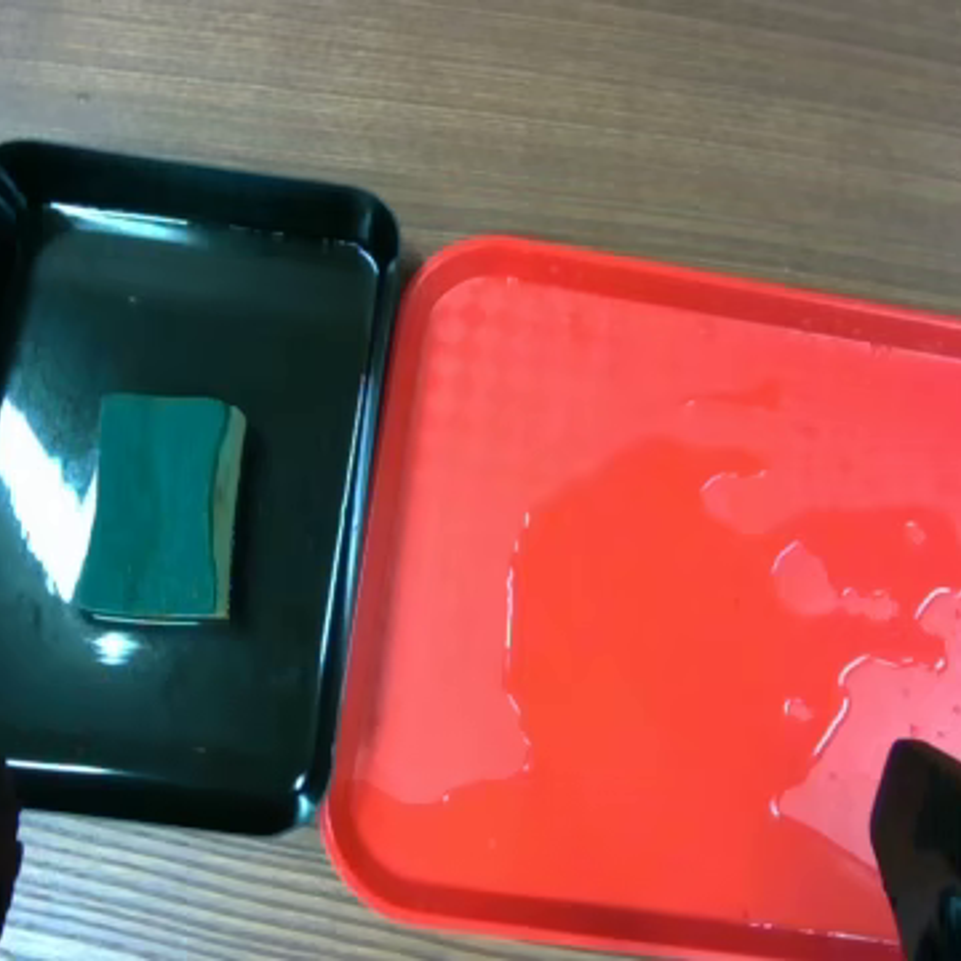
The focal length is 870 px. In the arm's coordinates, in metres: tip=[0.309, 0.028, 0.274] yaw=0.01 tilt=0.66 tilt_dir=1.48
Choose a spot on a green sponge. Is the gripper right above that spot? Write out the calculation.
Green sponge: pixel (156, 569)
Going straight down, the gripper lands at: (390, 694)
Error right in the image: about -0.096 m
Error up in the image: about 0.049 m
Image right, in the arm's axes = (cos(yaw), sin(yaw)) = (cos(0.01), sin(0.01)) = (1.000, 0.010)
Image up, in the arm's axes = (-sin(yaw), cos(yaw)) = (-0.010, 1.000)
Move = error right * image right + error up * image up = -0.096 * (1.000, 0.010) + 0.049 * (-0.010, 1.000) = (-0.096, 0.048) m
New position = tip + move = (0.309, 0.028) + (-0.096, 0.048) = (0.213, 0.076) m
Length of the move = sqrt((-0.096)^2 + 0.048^2) = 0.107 m
Lined up (within 0.02 m)? 0.107 >= 0.02, so no
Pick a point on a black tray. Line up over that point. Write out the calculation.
Black tray: pixel (150, 278)
Going straight down, the gripper lands at: (390, 694)
Error right in the image: about -0.114 m
Error up in the image: about 0.185 m
Image right, in the arm's axes = (cos(yaw), sin(yaw)) = (cos(0.01), sin(0.01)) = (1.000, 0.010)
Image up, in the arm's axes = (-sin(yaw), cos(yaw)) = (-0.010, 1.000)
Move = error right * image right + error up * image up = -0.114 * (1.000, 0.010) + 0.185 * (-0.010, 1.000) = (-0.116, 0.184) m
New position = tip + move = (0.309, 0.028) + (-0.116, 0.184) = (0.193, 0.212) m
Length of the move = sqrt((-0.116)^2 + 0.184^2) = 0.218 m
Lined up to begin with (within 0.02 m)? 0.218 >= 0.02, so no
